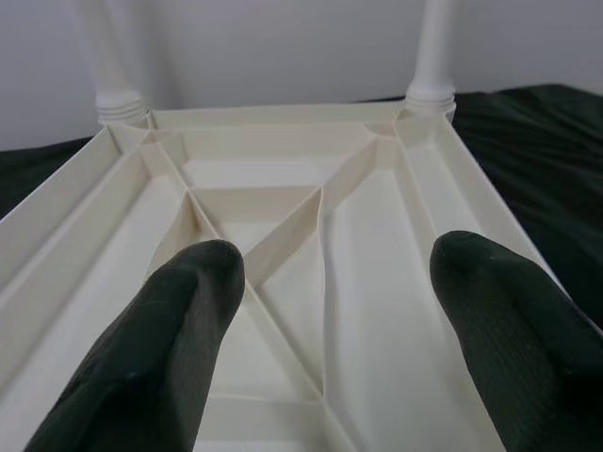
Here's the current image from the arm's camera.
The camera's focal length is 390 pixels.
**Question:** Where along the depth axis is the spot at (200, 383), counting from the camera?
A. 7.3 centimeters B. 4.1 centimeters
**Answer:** A. 7.3 centimeters

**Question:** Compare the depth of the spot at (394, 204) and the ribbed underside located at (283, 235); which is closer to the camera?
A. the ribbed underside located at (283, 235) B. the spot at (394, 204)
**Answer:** A. the ribbed underside located at (283, 235)

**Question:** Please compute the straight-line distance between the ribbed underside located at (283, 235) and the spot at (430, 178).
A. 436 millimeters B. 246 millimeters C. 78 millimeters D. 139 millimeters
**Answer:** D. 139 millimeters

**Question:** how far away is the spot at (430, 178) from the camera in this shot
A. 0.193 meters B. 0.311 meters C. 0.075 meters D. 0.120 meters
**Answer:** B. 0.311 meters

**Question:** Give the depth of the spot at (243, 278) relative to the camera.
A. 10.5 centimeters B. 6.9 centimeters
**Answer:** A. 10.5 centimeters

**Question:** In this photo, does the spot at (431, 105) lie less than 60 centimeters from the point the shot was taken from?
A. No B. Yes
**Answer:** B. Yes

